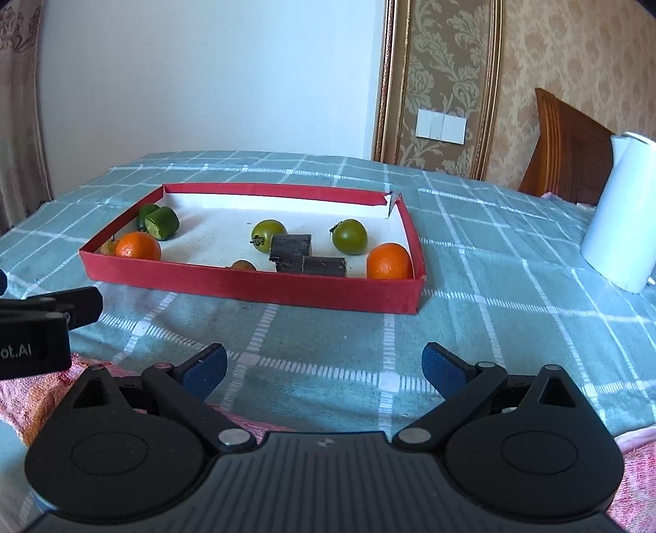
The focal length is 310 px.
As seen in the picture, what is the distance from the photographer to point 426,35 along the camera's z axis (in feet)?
2.182

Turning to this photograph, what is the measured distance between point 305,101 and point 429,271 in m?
0.771

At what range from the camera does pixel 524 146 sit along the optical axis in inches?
36.43

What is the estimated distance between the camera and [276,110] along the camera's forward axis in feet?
2.752

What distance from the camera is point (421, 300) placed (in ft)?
0.839

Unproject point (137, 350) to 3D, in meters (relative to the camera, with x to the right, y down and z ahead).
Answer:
(-0.134, 0.055, 0.184)

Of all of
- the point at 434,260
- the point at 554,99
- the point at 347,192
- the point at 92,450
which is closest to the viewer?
the point at 92,450

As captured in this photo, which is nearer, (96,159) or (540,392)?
(540,392)

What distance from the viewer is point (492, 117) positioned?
81.8 cm

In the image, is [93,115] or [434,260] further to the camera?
[93,115]

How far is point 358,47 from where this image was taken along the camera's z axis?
2.457 feet

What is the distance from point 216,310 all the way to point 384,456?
0.202 metres

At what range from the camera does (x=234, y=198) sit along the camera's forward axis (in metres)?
0.380

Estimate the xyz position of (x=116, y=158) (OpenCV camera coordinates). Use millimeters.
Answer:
(-727, -400, 829)

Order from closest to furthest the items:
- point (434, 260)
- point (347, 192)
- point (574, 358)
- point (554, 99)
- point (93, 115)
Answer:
point (574, 358) → point (434, 260) → point (347, 192) → point (93, 115) → point (554, 99)

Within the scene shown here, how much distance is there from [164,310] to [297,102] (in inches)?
32.56

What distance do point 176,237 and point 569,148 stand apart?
4.231 feet

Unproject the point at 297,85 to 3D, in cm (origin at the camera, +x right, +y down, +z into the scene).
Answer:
(-8.5, -57.1, 80.2)

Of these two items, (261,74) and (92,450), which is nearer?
(92,450)

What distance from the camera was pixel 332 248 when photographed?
0.317 meters

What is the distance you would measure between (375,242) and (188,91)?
0.836m

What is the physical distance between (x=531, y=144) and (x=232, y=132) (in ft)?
3.610

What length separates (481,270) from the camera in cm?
30.6
